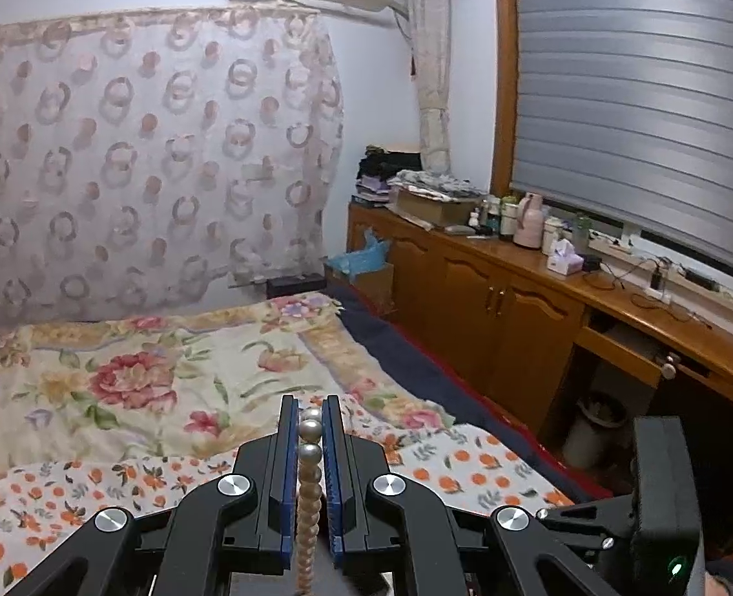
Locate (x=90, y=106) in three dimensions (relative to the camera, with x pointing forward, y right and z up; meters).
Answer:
(1.368, -1.253, 0.925)

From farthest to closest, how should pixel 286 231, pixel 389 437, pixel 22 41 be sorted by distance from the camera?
pixel 286 231, pixel 22 41, pixel 389 437

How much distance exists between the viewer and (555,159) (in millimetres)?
1719

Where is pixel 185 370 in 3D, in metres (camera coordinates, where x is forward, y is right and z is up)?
(1.051, -0.518, -0.209)

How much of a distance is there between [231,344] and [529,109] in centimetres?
179.1

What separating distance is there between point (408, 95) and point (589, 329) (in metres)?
1.822

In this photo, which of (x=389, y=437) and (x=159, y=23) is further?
(x=159, y=23)

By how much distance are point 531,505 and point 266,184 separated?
1973 mm

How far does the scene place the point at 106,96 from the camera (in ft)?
4.585

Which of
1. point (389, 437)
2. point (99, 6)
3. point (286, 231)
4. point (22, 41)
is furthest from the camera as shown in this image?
point (286, 231)

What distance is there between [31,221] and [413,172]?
1.925 metres

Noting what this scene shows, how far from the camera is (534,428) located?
1.502 m

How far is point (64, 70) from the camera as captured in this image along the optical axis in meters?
1.217

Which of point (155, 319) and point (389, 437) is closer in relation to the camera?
point (389, 437)

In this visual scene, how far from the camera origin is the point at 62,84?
48.79 inches

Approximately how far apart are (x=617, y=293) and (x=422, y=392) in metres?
0.878

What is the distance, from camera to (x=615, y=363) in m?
1.167

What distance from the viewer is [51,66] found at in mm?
1170

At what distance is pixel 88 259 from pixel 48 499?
1.555m

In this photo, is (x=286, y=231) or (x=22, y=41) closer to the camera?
(x=22, y=41)

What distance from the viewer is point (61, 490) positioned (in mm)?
469

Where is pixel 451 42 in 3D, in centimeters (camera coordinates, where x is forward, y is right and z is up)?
(194.5, 54.9, 148.1)

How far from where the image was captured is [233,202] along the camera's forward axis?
1.974 metres
